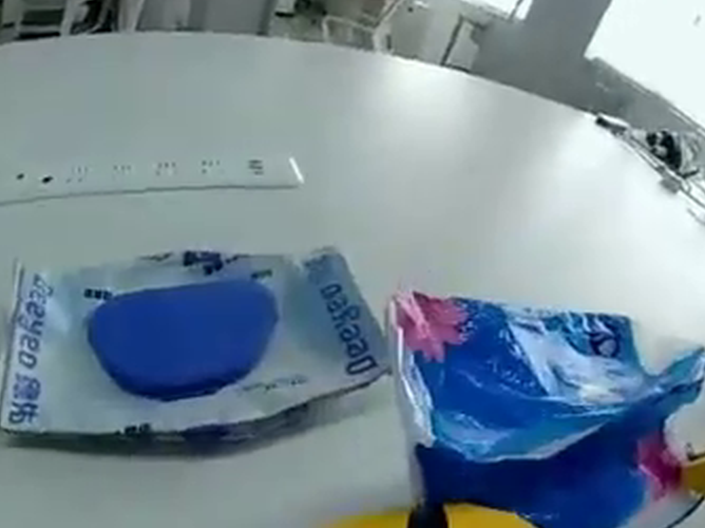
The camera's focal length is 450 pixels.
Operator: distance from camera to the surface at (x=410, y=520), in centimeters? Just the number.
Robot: 9.9
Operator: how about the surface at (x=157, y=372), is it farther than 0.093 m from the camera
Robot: yes
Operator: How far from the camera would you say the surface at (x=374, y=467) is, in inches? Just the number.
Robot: 8.1
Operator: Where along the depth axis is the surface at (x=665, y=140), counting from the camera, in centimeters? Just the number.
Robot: 120.3
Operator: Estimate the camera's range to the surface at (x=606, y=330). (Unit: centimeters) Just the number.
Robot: 15.3
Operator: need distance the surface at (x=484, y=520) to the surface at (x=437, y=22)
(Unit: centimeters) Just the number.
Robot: 399.2
